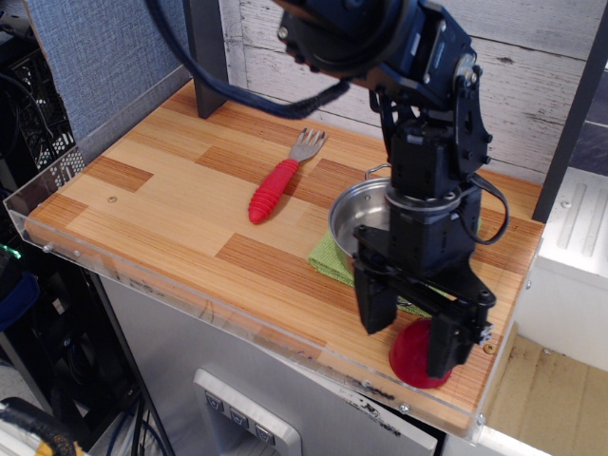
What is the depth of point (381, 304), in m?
0.371
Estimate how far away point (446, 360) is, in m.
0.319
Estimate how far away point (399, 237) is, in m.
0.320
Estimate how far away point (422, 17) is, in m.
0.233
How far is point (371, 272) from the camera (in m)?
0.354
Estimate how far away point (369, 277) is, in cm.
35.3
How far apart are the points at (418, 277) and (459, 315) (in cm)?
2.9
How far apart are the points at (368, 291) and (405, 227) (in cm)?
6.1
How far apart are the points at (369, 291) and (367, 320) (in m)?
0.023
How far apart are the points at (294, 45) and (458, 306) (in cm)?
16.4
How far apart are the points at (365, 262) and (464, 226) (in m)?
0.066
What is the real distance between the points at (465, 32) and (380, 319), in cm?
19.1
